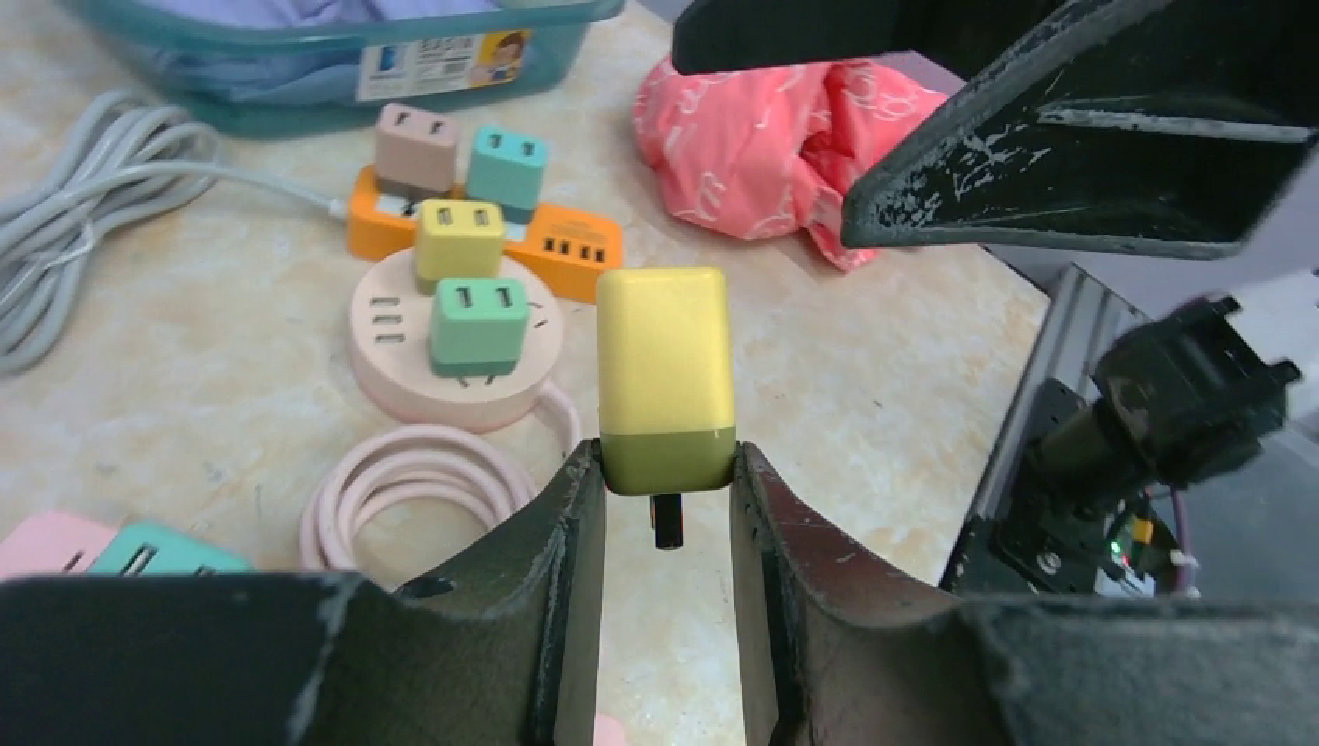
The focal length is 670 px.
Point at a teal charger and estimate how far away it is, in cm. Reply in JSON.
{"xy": [510, 156], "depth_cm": 36.8}
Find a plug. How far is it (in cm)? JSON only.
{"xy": [478, 311], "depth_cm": 29.8}
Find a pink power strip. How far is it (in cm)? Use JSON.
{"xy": [56, 543], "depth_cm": 23.2}
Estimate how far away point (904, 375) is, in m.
0.496
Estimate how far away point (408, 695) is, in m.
0.039
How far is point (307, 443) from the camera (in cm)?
31.3
